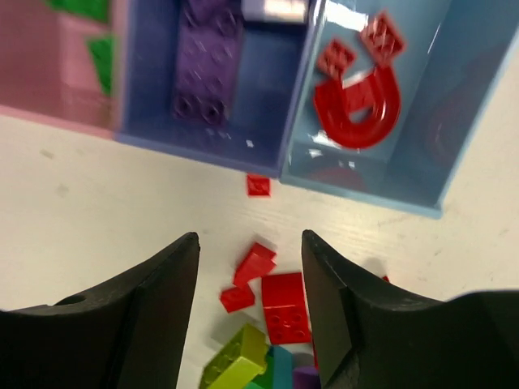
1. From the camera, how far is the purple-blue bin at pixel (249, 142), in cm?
17.4 centimetres.
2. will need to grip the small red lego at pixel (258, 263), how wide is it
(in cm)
1.9 centimetres.
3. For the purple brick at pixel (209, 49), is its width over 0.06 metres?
No.
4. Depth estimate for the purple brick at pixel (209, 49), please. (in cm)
16.8 centimetres.
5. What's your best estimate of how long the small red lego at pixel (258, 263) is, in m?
0.033 metres.
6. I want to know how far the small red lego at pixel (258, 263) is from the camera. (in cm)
22.6 centimetres.
